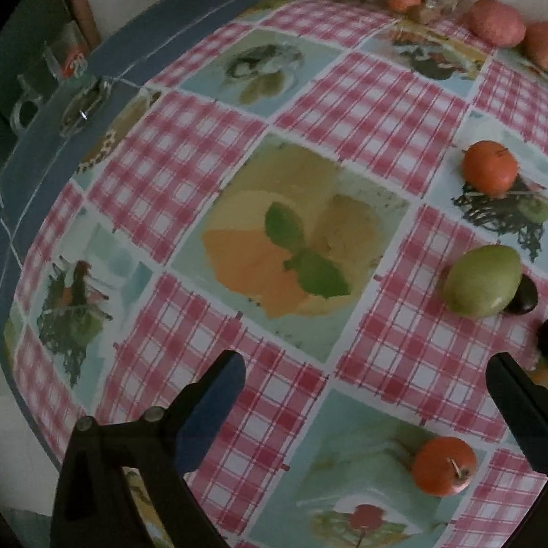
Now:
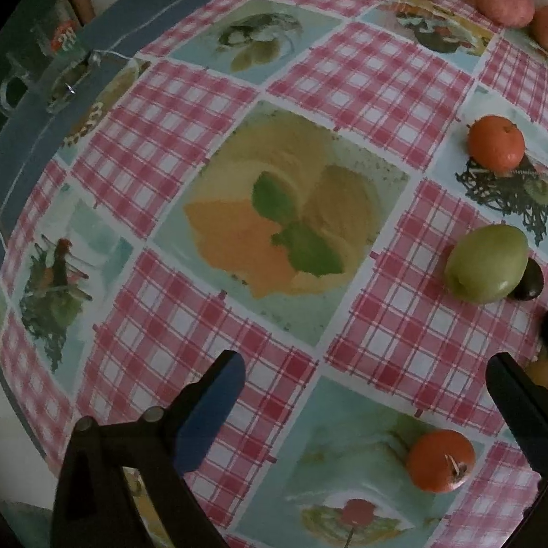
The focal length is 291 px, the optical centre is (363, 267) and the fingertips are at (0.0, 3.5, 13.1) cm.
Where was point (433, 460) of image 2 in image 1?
[436, 464]
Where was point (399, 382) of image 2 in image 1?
[404, 394]
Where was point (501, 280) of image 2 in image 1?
[496, 297]
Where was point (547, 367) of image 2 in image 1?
[546, 376]
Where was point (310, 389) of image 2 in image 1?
[321, 401]
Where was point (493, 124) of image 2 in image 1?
[486, 150]
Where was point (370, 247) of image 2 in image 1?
[374, 270]
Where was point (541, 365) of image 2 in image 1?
[539, 373]
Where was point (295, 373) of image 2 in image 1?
[307, 387]
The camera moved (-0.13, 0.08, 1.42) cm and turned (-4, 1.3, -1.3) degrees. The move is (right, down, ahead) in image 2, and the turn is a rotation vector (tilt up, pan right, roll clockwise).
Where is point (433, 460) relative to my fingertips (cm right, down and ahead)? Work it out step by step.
Same point in image 1: (436, 464)
Lens distortion: too large to triangulate
Depth by eye ~ 11.4 cm
Right of the camera ~ 3.4 cm
Down from the camera ~ 9.3 cm
Offset = (right, down, depth) - fingertips = (3.4, 9.3, 11.4) - (0.0, 3.5, 13.1) = (3.4, 5.8, -1.7) cm
If I closed now, would that point be between the fingertips? no
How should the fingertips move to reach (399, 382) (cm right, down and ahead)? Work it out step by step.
Same point in image 1: (404, 394)
Lens distortion: too large to triangulate
Depth by eye ~ 14.5 cm
Right of the camera ~ 2.0 cm
Down from the camera ~ 6.1 cm
Offset = (right, down, depth) - fingertips = (2.0, 6.1, 14.5) - (0.0, 3.5, 13.1) = (2.0, 2.6, 1.4) cm
If I closed now, would that point be between the fingertips? no
